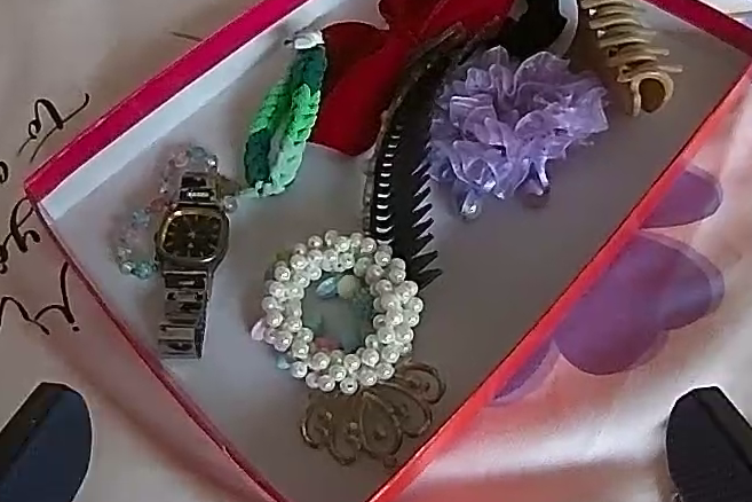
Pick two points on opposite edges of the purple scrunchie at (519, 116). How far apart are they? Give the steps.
Actual size ≈ 5.6 cm
Opposite edges: (454, 77), (550, 168)
Size in pixels = √((550 - 454)² + (168 - 77)²) = 132 px
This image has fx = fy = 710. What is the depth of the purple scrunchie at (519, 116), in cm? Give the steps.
Depth = focal length × actual size / size in pixels = 710 × 5.6 / 132 = 30.1 cm
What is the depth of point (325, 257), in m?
0.261
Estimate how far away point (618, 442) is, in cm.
21.5
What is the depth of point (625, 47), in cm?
26.6
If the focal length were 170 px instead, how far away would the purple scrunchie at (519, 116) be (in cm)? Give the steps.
Depth = focal length × actual size / size in pixels = 170 × 5.6 / 132 = 7.2 cm
